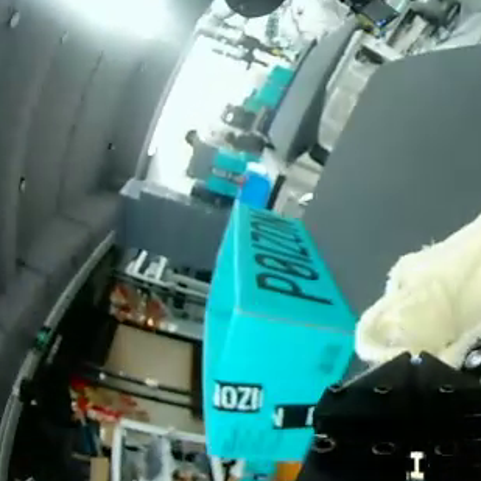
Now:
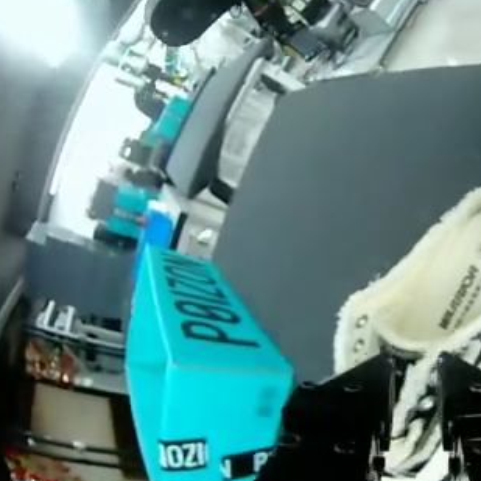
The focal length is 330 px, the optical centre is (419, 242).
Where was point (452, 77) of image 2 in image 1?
out of view
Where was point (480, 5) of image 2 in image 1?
out of view
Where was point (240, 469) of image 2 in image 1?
[292, 420]
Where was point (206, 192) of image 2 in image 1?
[305, 156]
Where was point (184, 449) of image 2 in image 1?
[239, 391]
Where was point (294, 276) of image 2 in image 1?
[375, 240]
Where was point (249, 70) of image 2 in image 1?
[349, 42]
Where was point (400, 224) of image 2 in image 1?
[479, 196]
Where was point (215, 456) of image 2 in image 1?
[269, 403]
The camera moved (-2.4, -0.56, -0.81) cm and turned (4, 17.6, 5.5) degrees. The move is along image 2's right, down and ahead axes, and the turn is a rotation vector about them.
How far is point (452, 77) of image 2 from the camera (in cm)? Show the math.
Same point in image 1: out of view, so can't triangulate
Depth ≈ 33.5 cm
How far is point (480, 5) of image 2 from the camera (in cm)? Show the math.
Same point in image 1: out of view, so can't triangulate
Depth ≈ 144.8 cm
